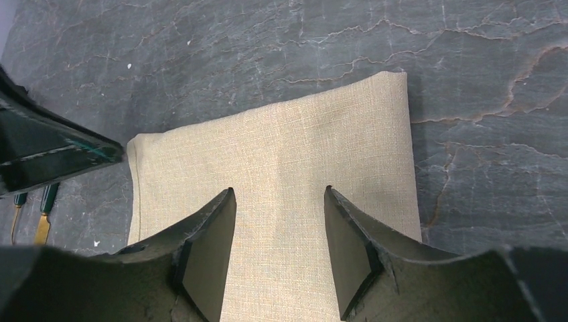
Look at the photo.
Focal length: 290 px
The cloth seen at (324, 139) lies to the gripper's right.
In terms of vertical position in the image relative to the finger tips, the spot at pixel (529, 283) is further down.
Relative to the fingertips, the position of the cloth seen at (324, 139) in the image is higher.
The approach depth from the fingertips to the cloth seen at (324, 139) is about 4.7 cm.
